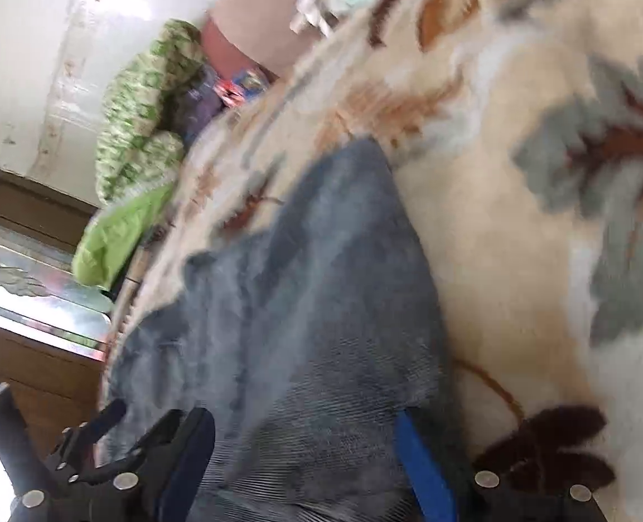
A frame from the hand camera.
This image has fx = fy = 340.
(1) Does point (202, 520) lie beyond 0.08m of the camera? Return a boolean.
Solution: True
